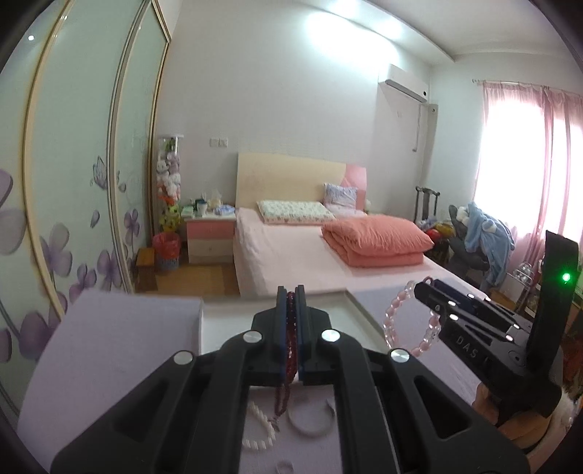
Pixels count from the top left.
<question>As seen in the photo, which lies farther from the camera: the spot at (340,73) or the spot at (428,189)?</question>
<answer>The spot at (428,189), it's more distant.</answer>
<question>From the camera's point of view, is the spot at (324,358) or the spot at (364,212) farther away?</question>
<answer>The spot at (364,212) is deeper.</answer>
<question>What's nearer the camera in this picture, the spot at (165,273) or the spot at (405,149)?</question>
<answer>The spot at (165,273), I think.</answer>
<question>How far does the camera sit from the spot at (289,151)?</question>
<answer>Estimated at 7.3 ft.</answer>
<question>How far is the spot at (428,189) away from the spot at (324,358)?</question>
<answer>The distance is about 9.7 ft.</answer>
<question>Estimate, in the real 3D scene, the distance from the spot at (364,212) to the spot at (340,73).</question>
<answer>Just about 5.6 ft.</answer>
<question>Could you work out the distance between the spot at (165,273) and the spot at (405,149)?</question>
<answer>My estimate is 10.6 ft.</answer>
